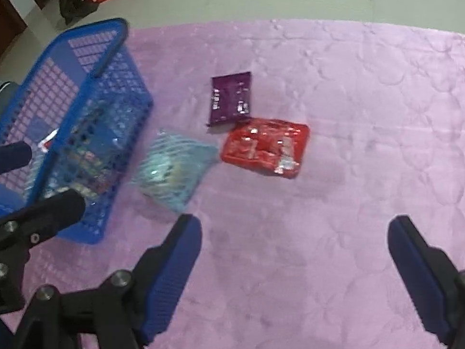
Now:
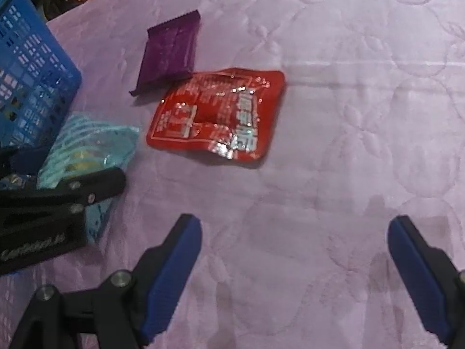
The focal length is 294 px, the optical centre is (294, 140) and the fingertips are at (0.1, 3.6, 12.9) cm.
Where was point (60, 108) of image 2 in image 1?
[141, 124]
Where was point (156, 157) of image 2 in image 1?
[228, 168]
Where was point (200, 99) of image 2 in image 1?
[259, 137]
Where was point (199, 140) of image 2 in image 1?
[258, 161]
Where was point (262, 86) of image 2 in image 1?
[296, 133]
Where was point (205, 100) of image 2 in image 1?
[262, 138]
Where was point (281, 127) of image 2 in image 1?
[307, 159]
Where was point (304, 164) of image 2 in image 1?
[320, 181]
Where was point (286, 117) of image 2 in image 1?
[309, 152]
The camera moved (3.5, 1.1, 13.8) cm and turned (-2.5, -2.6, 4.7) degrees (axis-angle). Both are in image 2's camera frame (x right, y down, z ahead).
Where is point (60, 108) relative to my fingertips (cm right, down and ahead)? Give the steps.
Match in image 1: (141, 124)
Lens distortion: too large to triangulate
Depth by eye ≈ 20.7 cm
Right of the camera ≈ -21.6 cm
Down from the camera ≈ -3.0 cm
From the fingertips = (right, down, depth) - fingertips = (-21.6, -3.0, 20.7) - (0.1, 3.6, 12.9) = (-21.7, -6.6, 7.8) cm
Would closing now pinch that exact spot? no
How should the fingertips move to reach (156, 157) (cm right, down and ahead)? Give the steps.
Match in image 1: (228, 168)
Lens distortion: too large to triangulate
Depth by eye ≈ 17.4 cm
Right of the camera ≈ -8.8 cm
Down from the camera ≈ 1.1 cm
From the fingertips = (right, down, depth) - fingertips = (-8.8, 1.1, 17.4) - (0.1, 3.6, 12.9) = (-8.9, -2.5, 4.5) cm
Would closing now pinch that exact spot? no
